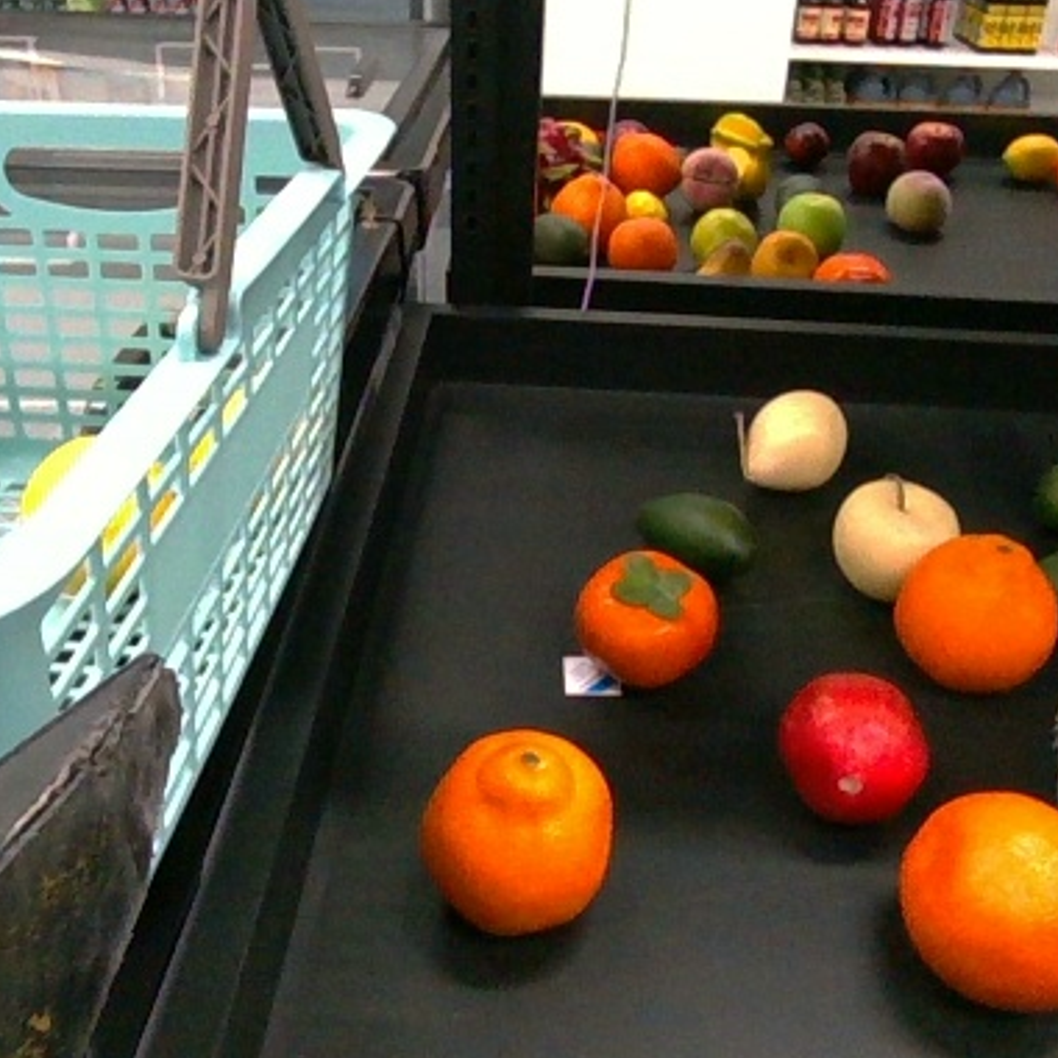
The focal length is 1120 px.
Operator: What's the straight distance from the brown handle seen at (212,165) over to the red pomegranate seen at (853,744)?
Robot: 17.4 in
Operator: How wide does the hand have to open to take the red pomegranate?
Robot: 3.0 in
